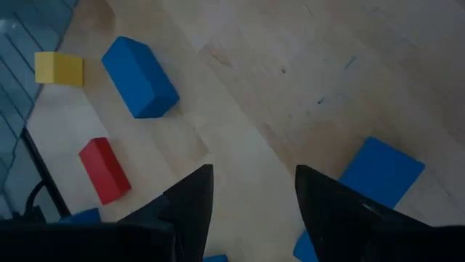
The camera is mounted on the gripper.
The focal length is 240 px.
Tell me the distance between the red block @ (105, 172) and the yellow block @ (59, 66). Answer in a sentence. That's roughly 11.1 centimeters.
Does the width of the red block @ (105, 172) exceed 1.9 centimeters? yep
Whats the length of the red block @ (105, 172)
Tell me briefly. 6.1 centimeters, roughly.
